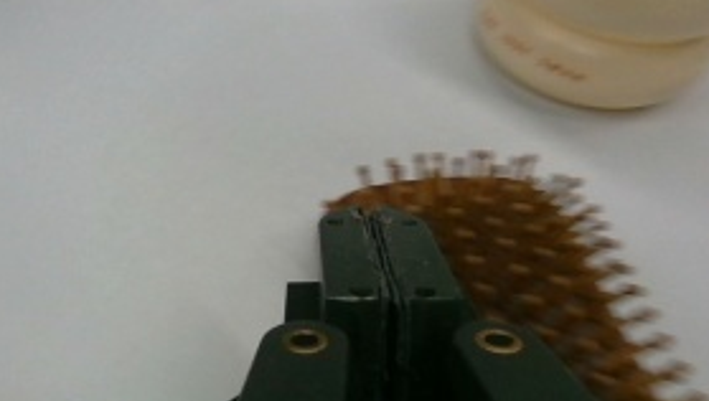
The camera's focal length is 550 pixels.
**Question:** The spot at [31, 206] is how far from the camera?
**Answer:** approximately 18.0 cm

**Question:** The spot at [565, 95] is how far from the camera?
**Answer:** approximately 23.3 cm

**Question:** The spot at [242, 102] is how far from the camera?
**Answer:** approximately 22.1 cm

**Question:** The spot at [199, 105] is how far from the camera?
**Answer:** approximately 21.8 cm

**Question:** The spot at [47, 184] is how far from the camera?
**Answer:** approximately 18.7 cm

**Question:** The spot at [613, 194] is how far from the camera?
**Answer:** approximately 20.9 cm

